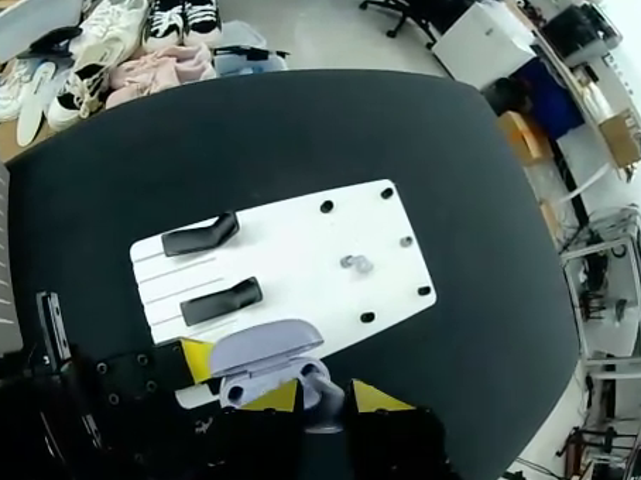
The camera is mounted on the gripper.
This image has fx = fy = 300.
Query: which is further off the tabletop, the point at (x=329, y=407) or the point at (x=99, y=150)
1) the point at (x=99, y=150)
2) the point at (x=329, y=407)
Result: 2
